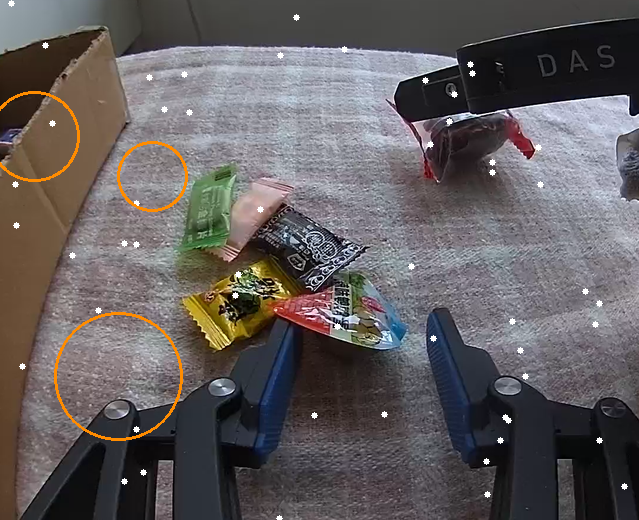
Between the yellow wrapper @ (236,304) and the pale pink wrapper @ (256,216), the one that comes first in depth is the yellow wrapper.
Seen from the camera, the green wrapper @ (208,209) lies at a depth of 0.154 meters.
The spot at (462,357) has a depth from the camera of 0.090 meters.
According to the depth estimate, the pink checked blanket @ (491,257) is 0.154 meters from the camera.
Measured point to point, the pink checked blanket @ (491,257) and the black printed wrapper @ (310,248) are 0.083 meters apart.
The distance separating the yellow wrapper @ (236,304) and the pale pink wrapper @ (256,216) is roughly 0.042 meters.
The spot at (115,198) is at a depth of 0.166 meters.
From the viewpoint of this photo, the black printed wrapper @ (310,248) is 0.140 meters away.
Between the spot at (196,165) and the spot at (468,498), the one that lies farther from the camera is the spot at (196,165).
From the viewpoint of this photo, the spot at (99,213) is 0.161 meters away.
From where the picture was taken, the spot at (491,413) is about 0.072 meters away.
